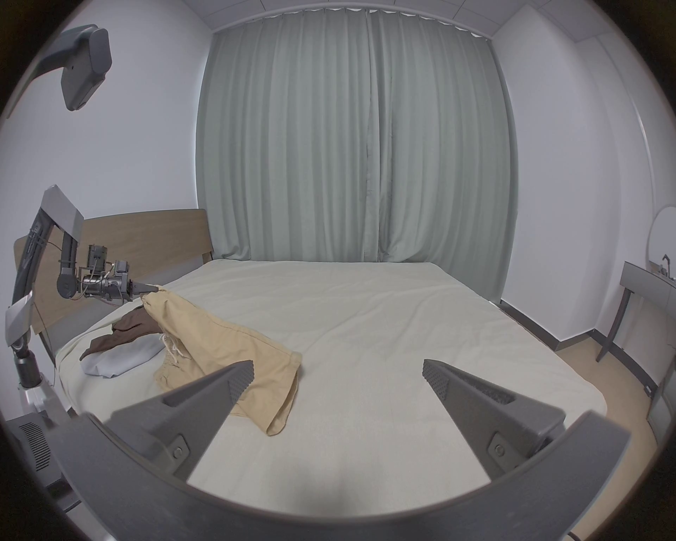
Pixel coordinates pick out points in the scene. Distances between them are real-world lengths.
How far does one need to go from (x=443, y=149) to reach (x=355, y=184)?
2.509 ft

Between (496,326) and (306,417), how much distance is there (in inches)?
28.84

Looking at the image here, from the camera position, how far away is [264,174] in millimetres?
1316

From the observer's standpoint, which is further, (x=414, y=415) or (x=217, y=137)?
(x=217, y=137)

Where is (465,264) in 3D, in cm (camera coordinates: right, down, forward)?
(109.4, -5.9, 136.7)

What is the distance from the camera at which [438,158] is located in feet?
3.77

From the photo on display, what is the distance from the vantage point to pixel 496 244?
1.26m

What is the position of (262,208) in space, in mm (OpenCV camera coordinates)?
(-628, -524, 1418)

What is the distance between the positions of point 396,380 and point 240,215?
1597mm

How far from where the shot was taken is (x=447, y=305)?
0.75 metres

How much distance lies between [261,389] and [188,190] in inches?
67.69

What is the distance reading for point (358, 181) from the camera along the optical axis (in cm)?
129.6

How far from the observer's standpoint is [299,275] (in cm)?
114.7

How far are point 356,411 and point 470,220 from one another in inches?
61.44

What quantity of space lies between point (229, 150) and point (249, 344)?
5.211 feet

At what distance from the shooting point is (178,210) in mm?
1075

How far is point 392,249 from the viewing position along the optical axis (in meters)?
1.44

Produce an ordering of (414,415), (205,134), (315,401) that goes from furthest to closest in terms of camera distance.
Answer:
(205,134) → (315,401) → (414,415)

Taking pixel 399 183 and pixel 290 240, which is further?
pixel 290 240

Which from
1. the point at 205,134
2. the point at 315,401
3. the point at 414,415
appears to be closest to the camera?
the point at 414,415

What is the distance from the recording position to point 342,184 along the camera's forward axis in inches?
51.80

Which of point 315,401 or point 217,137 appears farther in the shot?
point 217,137

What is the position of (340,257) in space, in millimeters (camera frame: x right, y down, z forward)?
(24, -110, 1519)
